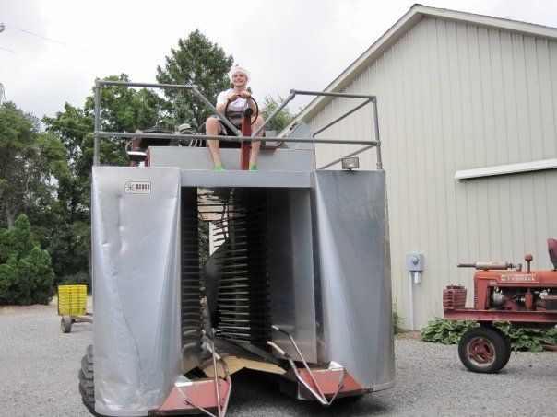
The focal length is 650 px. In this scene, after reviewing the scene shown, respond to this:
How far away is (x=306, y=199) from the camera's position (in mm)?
6141

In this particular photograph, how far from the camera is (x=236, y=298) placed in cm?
774

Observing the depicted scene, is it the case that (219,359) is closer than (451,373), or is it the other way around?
(219,359)

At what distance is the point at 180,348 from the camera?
5.35 meters

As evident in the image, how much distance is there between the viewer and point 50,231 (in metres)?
47.1

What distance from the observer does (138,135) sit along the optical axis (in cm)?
553

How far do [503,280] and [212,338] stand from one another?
385 cm

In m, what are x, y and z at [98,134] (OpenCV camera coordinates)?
(-1.53, -0.63, 5.53)

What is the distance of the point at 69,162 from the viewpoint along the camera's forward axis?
45.3m

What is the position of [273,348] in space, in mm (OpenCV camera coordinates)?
(-53, 1466, 6797)

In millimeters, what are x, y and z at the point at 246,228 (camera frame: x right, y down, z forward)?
(-371, 236, 7574)

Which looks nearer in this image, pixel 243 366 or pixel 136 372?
pixel 136 372

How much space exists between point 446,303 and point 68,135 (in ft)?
129

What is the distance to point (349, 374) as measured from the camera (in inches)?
220

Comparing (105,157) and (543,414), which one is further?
(105,157)

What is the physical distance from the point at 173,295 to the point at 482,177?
6.88 meters

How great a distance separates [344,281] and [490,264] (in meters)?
3.39

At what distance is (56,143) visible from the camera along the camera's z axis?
42.7m

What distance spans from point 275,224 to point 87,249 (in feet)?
132

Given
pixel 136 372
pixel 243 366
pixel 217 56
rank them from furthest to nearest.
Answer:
1. pixel 217 56
2. pixel 243 366
3. pixel 136 372

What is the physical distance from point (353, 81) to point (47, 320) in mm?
10951

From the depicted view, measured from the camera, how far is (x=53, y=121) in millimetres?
42594

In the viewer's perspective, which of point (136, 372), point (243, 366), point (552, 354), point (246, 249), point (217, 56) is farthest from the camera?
point (217, 56)
